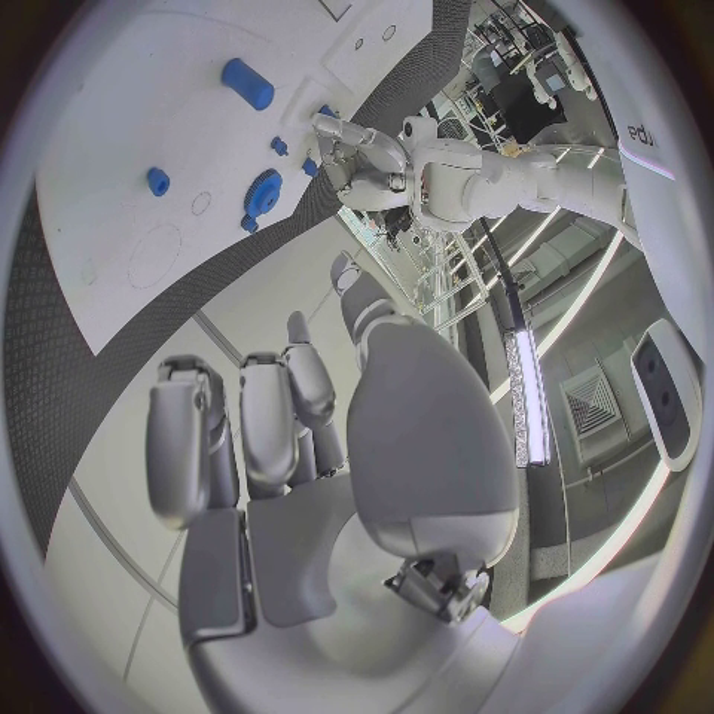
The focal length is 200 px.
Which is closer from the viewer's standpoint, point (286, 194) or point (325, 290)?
point (286, 194)

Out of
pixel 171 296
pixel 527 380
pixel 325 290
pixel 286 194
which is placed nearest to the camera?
pixel 171 296

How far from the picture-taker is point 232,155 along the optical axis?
0.140 metres

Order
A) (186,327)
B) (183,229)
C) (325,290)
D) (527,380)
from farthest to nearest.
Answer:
(325,290)
(186,327)
(527,380)
(183,229)

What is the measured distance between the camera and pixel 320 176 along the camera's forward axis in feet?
1.189

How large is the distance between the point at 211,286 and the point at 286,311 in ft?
3.071

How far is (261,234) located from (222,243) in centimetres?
12.2

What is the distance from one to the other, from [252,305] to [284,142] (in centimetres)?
104.1

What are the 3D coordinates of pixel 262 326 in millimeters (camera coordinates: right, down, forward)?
(-530, -147, 1136)

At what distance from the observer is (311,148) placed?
24.5 cm

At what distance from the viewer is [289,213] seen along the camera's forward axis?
1.246 ft

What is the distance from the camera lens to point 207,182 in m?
0.137

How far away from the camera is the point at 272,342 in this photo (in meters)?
1.169

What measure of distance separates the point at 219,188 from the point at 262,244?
0.808 ft

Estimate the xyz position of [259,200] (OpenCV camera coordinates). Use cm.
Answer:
(-12.3, -16.9, 22.3)

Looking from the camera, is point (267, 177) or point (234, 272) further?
point (234, 272)

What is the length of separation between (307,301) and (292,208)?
94.3 cm

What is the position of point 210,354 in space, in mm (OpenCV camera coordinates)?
(-728, -10, 895)

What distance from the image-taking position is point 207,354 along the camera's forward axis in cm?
88.3

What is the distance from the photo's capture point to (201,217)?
0.165m

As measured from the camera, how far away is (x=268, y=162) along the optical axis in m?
0.197

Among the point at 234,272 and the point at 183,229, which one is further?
the point at 234,272

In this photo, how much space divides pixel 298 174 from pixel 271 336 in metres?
0.979
